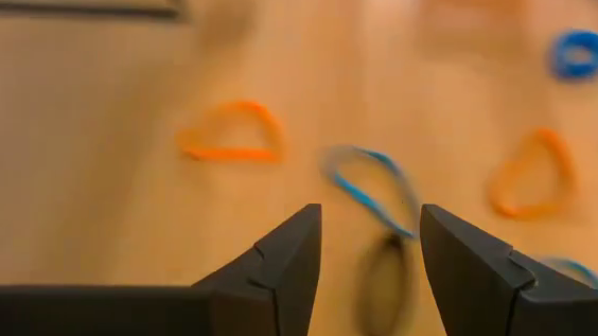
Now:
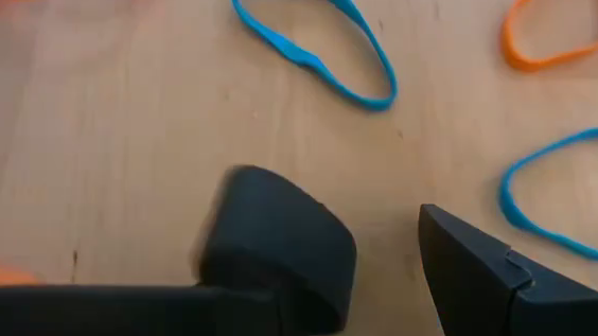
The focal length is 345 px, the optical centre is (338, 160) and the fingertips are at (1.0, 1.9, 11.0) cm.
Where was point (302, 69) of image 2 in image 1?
[365, 207]
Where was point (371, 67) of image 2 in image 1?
[406, 206]
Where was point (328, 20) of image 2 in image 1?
[381, 176]
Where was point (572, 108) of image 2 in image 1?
[539, 244]
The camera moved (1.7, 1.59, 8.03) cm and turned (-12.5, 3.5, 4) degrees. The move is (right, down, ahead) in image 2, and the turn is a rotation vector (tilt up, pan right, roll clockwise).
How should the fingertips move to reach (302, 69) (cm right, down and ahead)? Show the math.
Match in image 1: (365, 207)
Lens distortion: small
Corrected for the turn = (365, 207) rotated by (12.5, -3.5, -4) degrees = (344, 130)
Shift in y = 130 - 69 = 61 px
Pixels from centre = 130 - 160 = -30 px
Depth = (focal length * move down - pixels from centre * move ahead) / shift = (345 * 1.59 - (-30) * 8.03) / 61 = (548.55 - (-240.9)) / 61 = 789.45 / 61 = 12.9 cm
Right of the camera = (x - centre x) * depth / focal length = (302 - 338) * 12.9 / 345 = -1.3 cm
Down from the camera = (y - centre y) * depth / focal length = (69 - 160) * 12.9 / 345 = -3.4 cm
Offset = (right, down, depth) - fingertips = (-1.3, -3.4, 12.9) - (1.0, 1.9, 11.0) = (-2.3, -5.3, 1.9) cm
Is that point where the fingertips would close? no
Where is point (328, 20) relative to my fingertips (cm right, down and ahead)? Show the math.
Match in image 1: (381, 176)
Lens distortion: small
Corrected for the turn = (381, 176) rotated by (12.5, -3.5, -4) degrees = (359, 98)
Shift in y = 98 - 20 = 78 px
Pixels from centre = 98 - 160 = -62 px
Depth = (focal length * move down - pixels from centre * move ahead) / shift = (345 * 1.59 - (-62) * 8.03) / 78 = (548.55 - (-497.86)) / 78 = 1046.41 / 78 = 13.4 cm
Right of the camera = (x - centre x) * depth / focal length = (328 - 338) * 13.4 / 345 = -0.4 cm
Down from the camera = (y - centre y) * depth / focal length = (20 - 160) * 13.4 / 345 = -5.4 cm
Offset = (right, down, depth) - fingertips = (-0.4, -5.4, 13.4) - (1.0, 1.9, 11.0) = (-1.4, -7.3, 2.4) cm
Is that point where the fingertips would close? no
